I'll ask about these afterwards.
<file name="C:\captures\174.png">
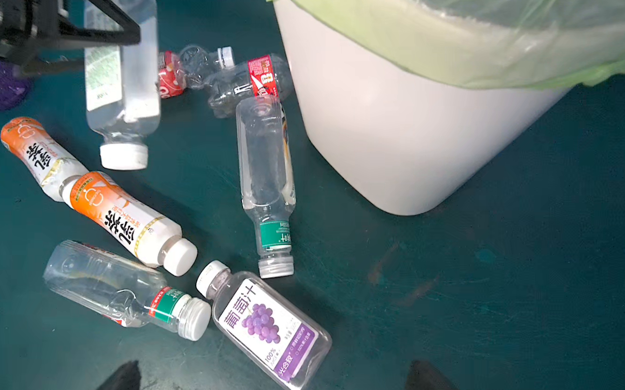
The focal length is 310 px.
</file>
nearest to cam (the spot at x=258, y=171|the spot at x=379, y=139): the spot at x=379, y=139
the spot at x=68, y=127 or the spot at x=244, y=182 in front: the spot at x=244, y=182
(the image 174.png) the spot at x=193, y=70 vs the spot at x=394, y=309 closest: the spot at x=394, y=309
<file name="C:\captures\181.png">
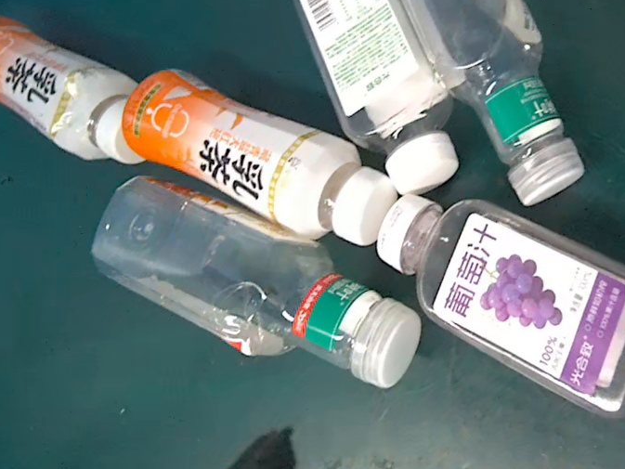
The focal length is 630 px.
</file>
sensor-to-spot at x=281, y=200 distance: 38.6 cm
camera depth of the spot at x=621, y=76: 32.8 cm
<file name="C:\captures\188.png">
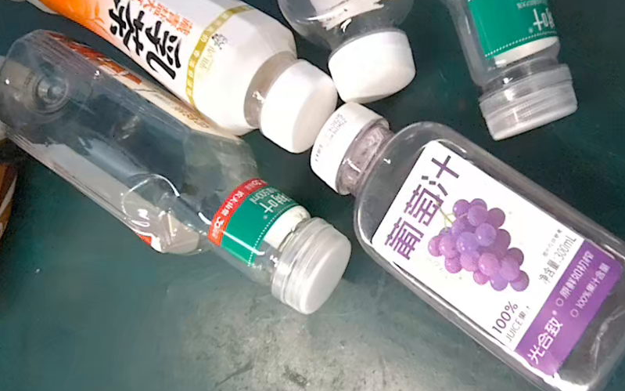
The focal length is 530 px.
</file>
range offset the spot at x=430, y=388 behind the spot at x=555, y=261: 6.0 cm
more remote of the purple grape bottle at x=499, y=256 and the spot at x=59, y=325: the spot at x=59, y=325
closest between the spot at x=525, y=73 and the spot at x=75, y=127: the spot at x=525, y=73
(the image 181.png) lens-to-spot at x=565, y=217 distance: 34.1 cm
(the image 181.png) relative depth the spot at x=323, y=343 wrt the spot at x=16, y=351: -19.9 cm
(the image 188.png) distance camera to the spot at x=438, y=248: 22.2 cm
